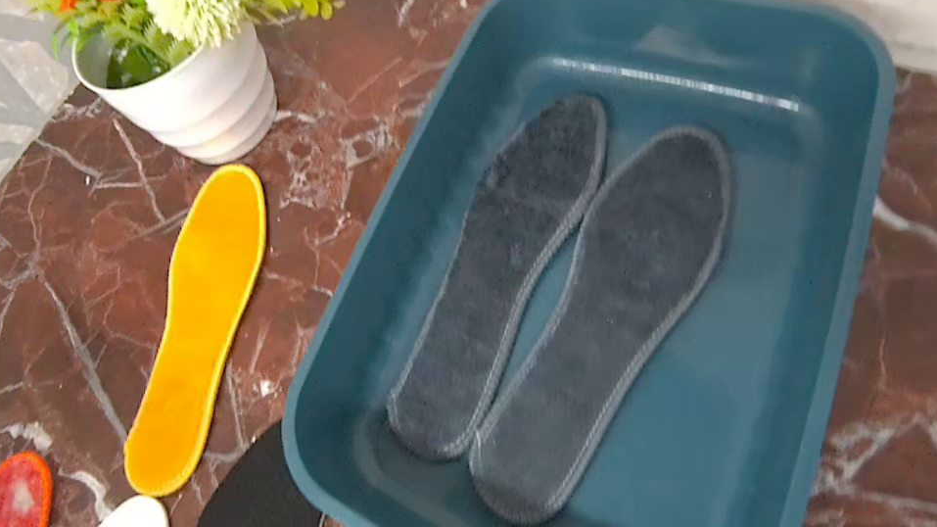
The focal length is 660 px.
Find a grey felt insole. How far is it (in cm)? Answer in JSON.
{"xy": [539, 182], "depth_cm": 44.7}
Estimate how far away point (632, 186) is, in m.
0.428
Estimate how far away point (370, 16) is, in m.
0.590
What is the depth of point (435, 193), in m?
0.444
